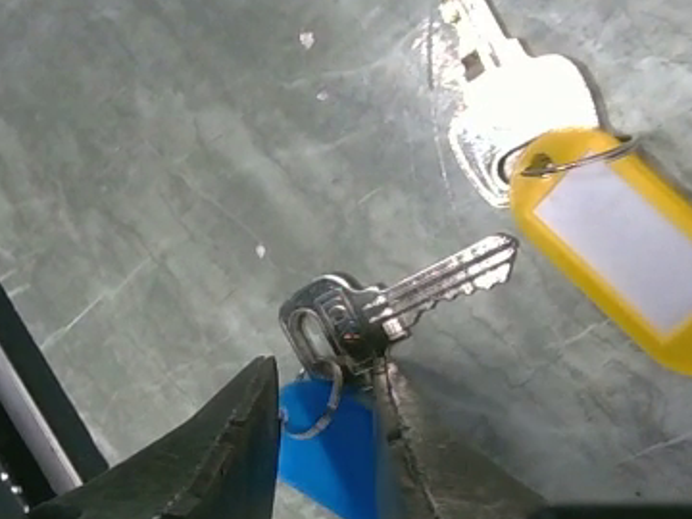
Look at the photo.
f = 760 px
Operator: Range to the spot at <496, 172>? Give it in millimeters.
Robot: 133mm
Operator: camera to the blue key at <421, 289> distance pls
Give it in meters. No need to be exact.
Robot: 0.14m
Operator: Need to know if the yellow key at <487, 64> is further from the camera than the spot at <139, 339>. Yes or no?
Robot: No
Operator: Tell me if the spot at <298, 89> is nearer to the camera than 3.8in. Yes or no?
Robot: No
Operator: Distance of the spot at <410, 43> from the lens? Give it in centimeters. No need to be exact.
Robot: 14cm
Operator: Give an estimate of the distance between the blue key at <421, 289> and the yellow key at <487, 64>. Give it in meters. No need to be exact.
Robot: 0.04m
